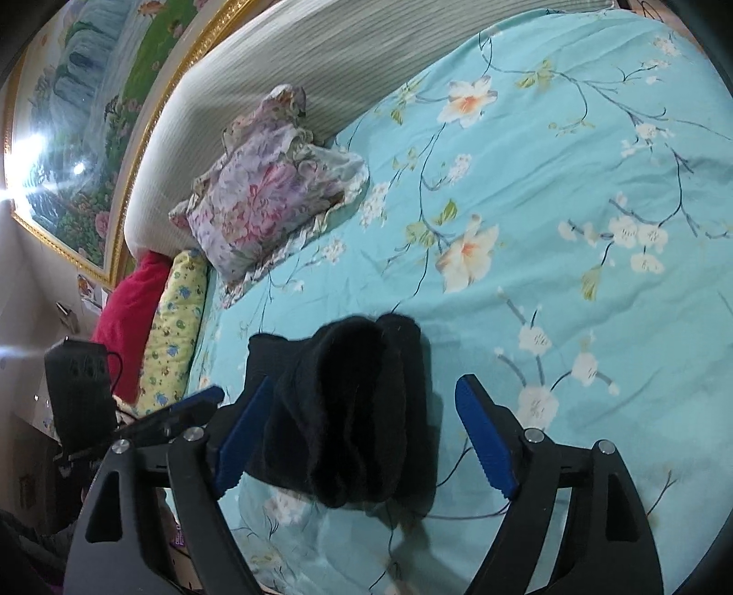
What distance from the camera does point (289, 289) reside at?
440 mm

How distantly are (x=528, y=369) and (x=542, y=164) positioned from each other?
0.583 feet

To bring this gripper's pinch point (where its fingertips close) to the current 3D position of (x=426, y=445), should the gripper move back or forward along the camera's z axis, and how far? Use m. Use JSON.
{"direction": "forward", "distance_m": 0.044}

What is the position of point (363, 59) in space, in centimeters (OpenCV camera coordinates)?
(-0.2, -41.3, 34.8)

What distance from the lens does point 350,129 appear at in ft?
1.42

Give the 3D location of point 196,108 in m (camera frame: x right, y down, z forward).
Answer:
(-0.326, -0.377, 0.378)

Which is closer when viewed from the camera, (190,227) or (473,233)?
(473,233)

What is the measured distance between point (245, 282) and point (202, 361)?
233 millimetres

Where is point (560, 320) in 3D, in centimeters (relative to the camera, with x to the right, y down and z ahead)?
(12.3, 1.2, 14.5)

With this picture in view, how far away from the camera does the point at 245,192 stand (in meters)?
0.45

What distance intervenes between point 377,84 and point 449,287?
404 millimetres

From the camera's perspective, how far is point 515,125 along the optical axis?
0.753 ft

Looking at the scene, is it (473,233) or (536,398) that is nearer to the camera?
(536,398)

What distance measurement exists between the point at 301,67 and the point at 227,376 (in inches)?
22.80

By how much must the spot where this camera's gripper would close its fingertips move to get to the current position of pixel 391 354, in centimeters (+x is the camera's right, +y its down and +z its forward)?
(1.4, -0.7, 2.5)

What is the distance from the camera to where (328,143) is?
18.05 inches

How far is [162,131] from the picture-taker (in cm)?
42.0

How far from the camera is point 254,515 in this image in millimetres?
264

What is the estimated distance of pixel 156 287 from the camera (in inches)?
26.50

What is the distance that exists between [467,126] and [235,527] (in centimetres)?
62.6

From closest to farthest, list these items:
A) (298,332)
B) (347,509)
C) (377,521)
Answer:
1. (377,521)
2. (347,509)
3. (298,332)

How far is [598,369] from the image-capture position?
115 mm

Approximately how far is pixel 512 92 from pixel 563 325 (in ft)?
0.98

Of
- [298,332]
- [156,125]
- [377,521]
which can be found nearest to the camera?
[377,521]

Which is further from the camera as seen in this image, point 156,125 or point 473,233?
point 156,125

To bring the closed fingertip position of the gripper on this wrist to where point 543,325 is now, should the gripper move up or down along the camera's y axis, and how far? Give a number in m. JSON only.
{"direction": "up", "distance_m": 0.021}

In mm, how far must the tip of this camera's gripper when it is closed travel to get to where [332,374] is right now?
25
